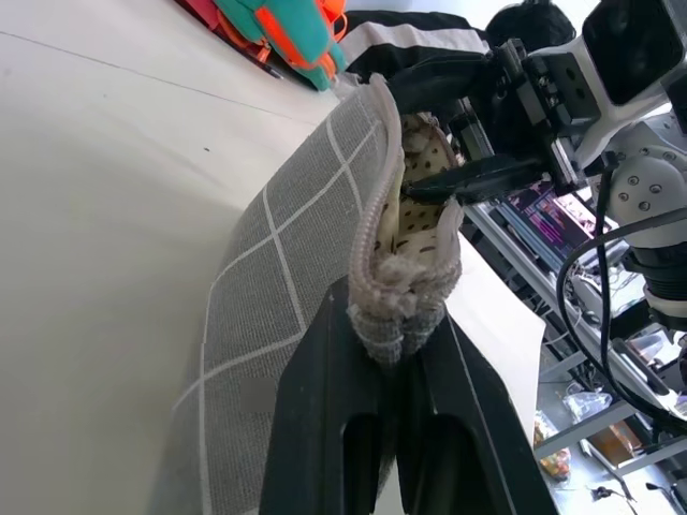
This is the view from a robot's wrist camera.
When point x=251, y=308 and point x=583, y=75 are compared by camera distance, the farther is point x=583, y=75.
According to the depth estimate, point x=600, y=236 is 260 millimeters from the camera.
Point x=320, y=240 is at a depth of 125 millimeters.
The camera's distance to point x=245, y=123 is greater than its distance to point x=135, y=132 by 122 millimeters.
